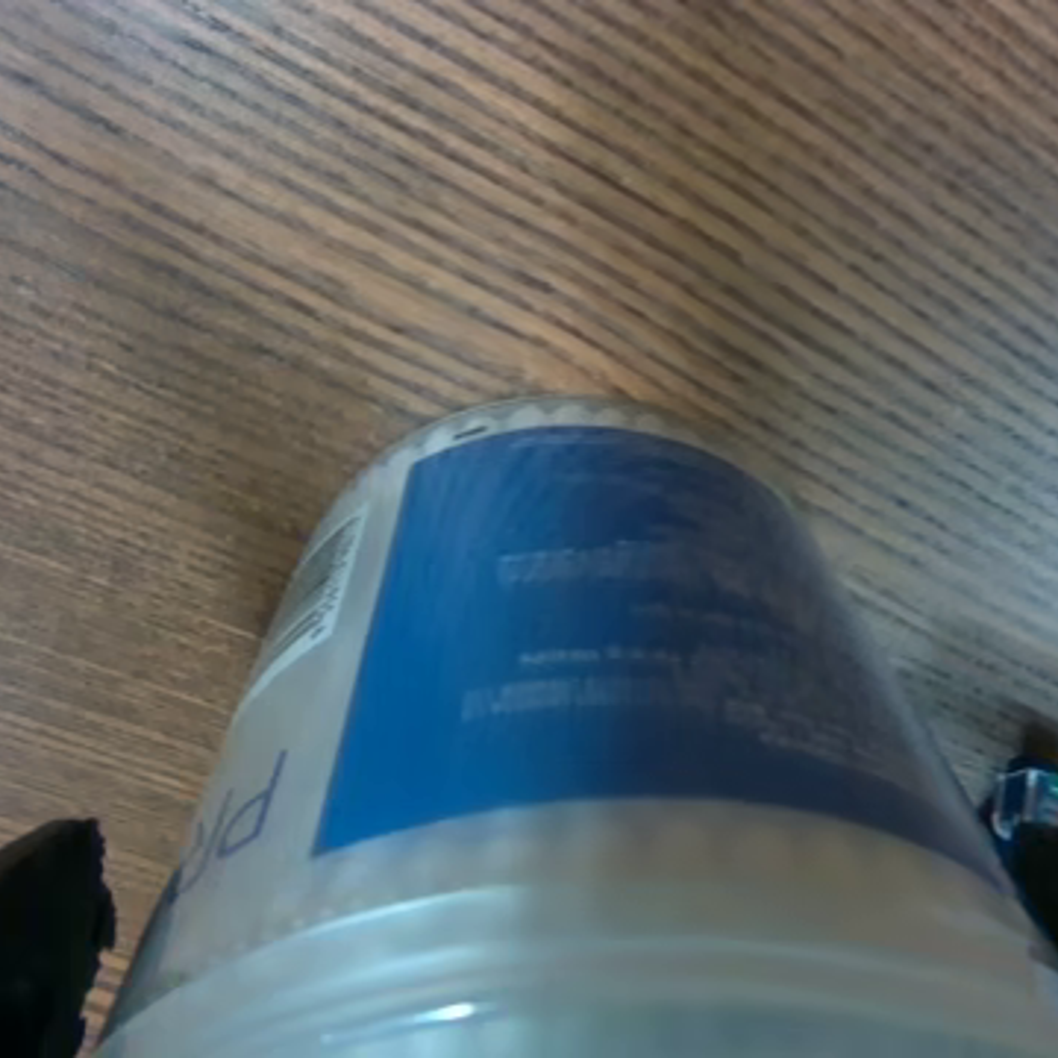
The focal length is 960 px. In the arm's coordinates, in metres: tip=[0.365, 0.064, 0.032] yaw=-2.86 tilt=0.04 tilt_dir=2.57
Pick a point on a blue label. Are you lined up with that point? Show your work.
Blue label: at (618, 648)
Where the gripper would land: (544, 620)
Offset right in the image ≈ 0.005 m
Offset up in the image ≈ 0.031 m (measured parallel to the ground, though from here the point appears below the landing spot)
Image right, in the arm's axes = (cos(yaw), sin(yaw)) = (cos(-2.86), sin(-2.86)) = (-0.961, -0.278)
Image up, in the arm's axes = (-sin(yaw), cos(yaw)) = (0.278, -0.961)
Move = offset right × image right + offset up × image up = 0.005 × (-0.961, -0.278) + 0.031 × (0.278, -0.961) = (0.004, -0.031) m
Goal = tip + move = (0.365, 0.064) + (0.004, -0.031) = (0.369, 0.033) m
Distance to move = √(0.004² + (-0.031)²) = 0.031 m
Lined up (within 0.02 m)? 0.031 ≥ 0.02, so no
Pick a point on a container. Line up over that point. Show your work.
Container: at (586, 833)
Where the gripper would land: (544, 620)
Offset right in the image ≈ 0.001 m
Offset up in the image ≈ 0.030 m (measured parallel to the ground, though from here the point appears below the landing spot)
Image right, in the arm's axes = (cos(yaw), sin(yaw)) = (cos(-2.86), sin(-2.86)) = (-0.961, -0.278)
Image up, in the arm's axes = (-sin(yaw), cos(yaw)) = (0.278, -0.961)
Move = offset right × image right + offset up × image up = 0.001 × (-0.961, -0.278) + 0.030 × (0.278, -0.961) = (0.007, -0.029) m
Goal = tip + move = (0.365, 0.064) + (0.007, -0.029) = (0.372, 0.035) m
Distance to move = √(0.007² + (-0.029)²) = 0.030 m
Lined up already (within 0.02 m)? 0.030 ≥ 0.02, so no
